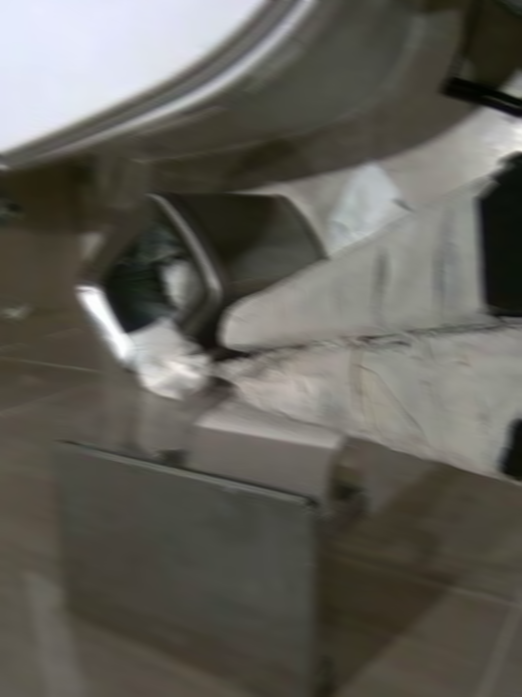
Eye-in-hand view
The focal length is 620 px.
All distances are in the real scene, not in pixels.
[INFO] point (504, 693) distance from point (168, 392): 582 mm
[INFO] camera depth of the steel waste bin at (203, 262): 781 mm
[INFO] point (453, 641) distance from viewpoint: 317 mm
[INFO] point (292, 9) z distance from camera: 523 mm
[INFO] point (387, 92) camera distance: 942 mm
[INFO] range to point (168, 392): 798 mm
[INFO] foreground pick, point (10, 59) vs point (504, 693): point (504, 693)
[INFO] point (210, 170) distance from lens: 1167 mm
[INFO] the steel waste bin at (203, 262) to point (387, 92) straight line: 407 mm
